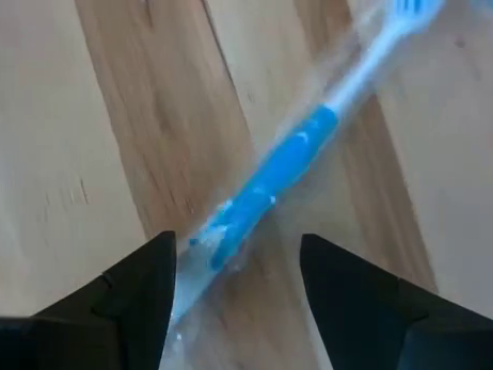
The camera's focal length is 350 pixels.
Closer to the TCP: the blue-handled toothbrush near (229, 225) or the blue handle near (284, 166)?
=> The blue-handled toothbrush
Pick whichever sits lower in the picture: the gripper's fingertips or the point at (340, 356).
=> The point at (340, 356)
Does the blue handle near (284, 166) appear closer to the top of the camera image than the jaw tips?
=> Yes
